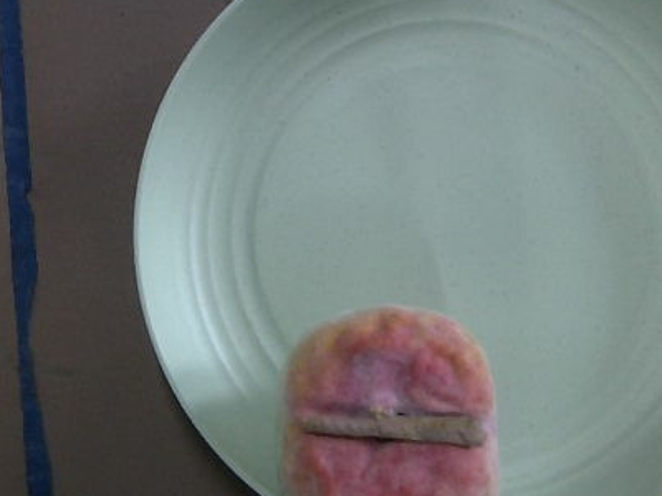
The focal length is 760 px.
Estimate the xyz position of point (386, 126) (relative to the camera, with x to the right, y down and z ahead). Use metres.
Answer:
(0.021, -0.047, 0.293)

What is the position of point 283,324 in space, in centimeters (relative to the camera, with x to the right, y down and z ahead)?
(-1.8, 2.9, 29.0)

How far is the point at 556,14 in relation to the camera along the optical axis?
28.7cm

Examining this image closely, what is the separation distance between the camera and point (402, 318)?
0.766 feet

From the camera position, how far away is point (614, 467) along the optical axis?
0.274 meters

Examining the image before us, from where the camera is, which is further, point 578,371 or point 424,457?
point 578,371

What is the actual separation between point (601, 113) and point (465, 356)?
120mm

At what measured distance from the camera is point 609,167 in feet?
0.952

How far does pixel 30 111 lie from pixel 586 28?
0.716ft

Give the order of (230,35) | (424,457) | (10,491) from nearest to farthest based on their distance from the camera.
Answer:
(424,457) < (230,35) < (10,491)

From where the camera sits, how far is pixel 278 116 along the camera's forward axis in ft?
0.949

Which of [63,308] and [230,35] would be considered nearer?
[230,35]

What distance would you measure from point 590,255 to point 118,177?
184 millimetres

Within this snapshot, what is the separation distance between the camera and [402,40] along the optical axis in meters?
0.290

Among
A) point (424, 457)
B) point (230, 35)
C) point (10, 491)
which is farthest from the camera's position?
point (10, 491)

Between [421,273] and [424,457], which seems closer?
[424,457]

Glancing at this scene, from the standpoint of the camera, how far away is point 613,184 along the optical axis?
0.290 metres

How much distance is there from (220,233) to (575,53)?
0.494 ft

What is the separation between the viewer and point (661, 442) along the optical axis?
10.70 inches

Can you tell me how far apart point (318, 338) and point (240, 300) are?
0.200 ft

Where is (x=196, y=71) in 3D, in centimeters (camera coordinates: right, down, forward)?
(-4.8, -6.3, 27.1)

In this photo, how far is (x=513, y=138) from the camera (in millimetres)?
292

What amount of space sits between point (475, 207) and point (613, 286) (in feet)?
0.192
